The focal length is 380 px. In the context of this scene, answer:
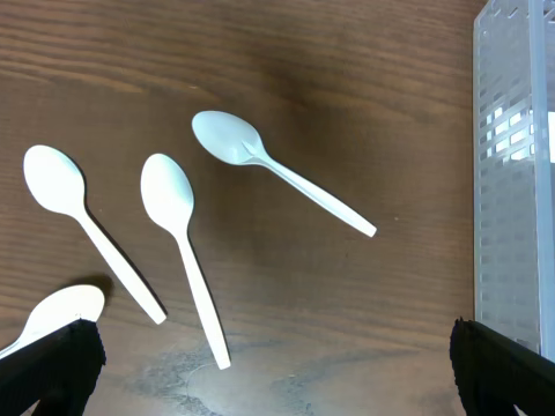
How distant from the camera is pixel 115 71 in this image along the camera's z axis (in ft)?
0.99

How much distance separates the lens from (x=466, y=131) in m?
0.32

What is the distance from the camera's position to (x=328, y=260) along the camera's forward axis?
288 millimetres

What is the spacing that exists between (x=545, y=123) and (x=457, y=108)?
0.326 feet

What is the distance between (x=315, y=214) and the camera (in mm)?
293

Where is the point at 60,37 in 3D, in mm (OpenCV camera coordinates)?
(-178, -140, 303)

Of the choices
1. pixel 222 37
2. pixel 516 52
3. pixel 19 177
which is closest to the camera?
pixel 516 52

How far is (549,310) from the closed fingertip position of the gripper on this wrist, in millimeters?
194

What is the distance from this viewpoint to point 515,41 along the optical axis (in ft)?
0.86

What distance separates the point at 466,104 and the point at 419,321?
185mm

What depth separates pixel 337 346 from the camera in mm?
278

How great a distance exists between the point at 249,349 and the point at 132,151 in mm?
175

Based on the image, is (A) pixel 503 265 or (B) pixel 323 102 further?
(B) pixel 323 102

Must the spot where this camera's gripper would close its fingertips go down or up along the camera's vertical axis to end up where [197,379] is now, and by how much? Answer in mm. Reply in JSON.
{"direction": "down", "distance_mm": 89}

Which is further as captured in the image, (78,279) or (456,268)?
(456,268)

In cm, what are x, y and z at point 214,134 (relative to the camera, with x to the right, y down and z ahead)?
(-5.0, -5.8, 29.5)

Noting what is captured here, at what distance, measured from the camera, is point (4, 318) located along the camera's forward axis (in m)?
0.26

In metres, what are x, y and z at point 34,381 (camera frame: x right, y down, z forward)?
(-0.046, 0.033, 0.070)

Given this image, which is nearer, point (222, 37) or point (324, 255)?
point (324, 255)

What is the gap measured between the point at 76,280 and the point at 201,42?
21.3cm

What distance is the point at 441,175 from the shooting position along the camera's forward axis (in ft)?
1.01

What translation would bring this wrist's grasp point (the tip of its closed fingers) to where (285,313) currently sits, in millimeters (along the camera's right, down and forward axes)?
(8, 45, 184)

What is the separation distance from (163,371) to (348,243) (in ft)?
0.54

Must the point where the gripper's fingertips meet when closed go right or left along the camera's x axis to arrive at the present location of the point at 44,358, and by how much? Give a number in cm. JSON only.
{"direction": "left", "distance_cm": 4.4}

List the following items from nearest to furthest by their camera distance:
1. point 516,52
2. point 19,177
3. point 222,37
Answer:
1. point 516,52
2. point 19,177
3. point 222,37

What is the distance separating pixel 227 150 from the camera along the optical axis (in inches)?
11.55

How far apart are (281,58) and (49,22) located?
0.19 meters
